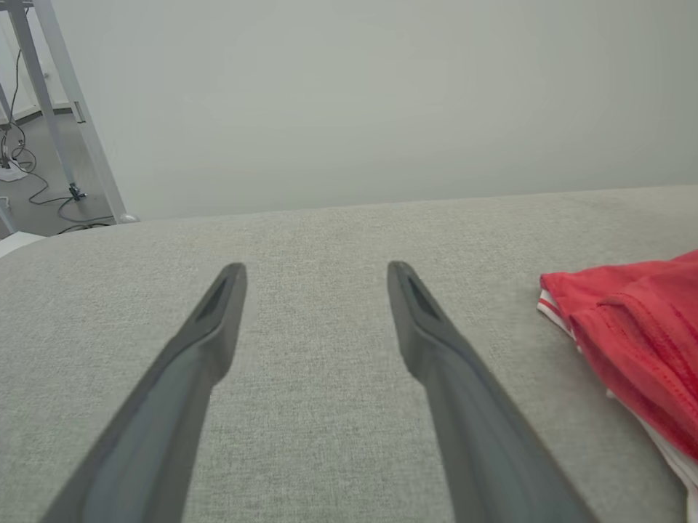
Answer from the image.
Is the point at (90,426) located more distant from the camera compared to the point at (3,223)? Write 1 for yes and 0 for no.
0
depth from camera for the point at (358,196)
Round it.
61 cm
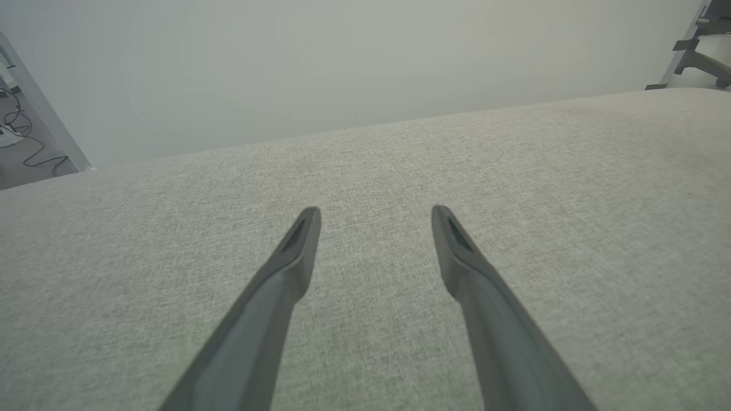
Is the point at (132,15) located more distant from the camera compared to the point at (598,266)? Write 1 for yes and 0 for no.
1
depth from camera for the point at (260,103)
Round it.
43 cm
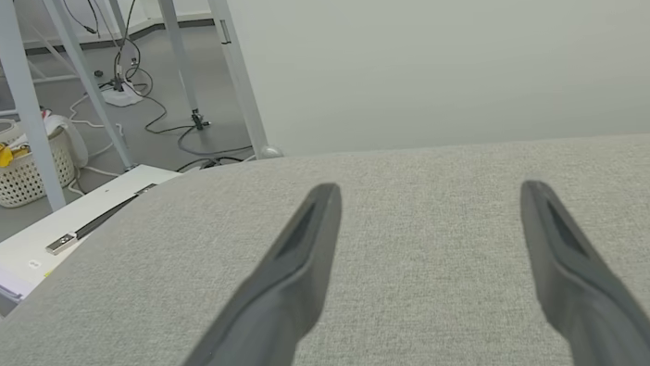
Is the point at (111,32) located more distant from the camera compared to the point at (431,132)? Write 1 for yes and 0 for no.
1
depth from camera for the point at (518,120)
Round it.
59 cm
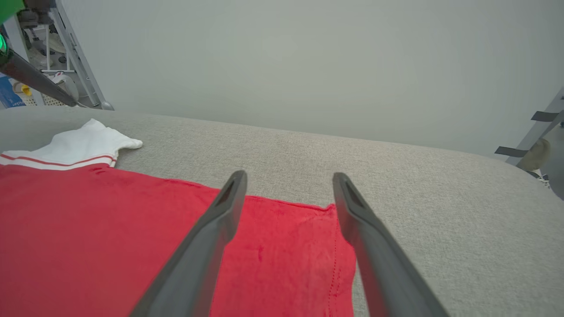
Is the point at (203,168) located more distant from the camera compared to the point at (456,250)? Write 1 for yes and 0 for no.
1
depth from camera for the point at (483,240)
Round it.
19 cm
